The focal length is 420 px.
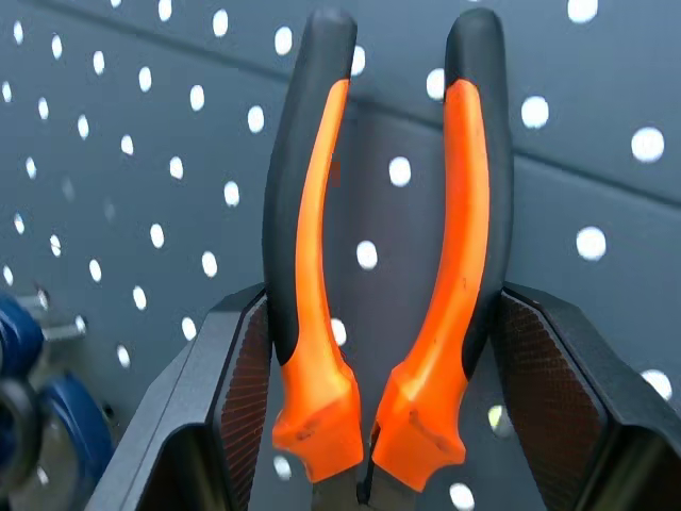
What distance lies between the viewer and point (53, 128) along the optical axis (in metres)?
0.164

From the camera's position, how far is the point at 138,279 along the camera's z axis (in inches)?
5.80

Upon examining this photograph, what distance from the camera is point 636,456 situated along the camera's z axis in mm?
58

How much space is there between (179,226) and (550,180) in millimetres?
111

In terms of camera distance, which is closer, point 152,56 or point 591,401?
point 591,401

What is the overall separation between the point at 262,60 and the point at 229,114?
0.76 inches

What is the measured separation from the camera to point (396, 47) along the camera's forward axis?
11.4 cm

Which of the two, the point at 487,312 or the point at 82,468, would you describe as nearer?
the point at 487,312

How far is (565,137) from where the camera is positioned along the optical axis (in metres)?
0.097

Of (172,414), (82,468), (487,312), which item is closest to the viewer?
(172,414)

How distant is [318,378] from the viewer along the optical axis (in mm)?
83

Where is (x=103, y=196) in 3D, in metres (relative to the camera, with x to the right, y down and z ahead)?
(-0.085, -0.022, 0.153)

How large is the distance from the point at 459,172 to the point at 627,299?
48mm

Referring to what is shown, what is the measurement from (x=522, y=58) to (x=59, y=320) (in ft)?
0.577

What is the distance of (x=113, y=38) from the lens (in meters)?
0.151

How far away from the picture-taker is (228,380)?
6.5 cm

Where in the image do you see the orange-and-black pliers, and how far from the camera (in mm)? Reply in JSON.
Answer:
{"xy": [462, 234], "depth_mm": 84}

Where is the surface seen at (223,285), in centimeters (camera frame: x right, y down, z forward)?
(-3.5, 1.0, 13.3)
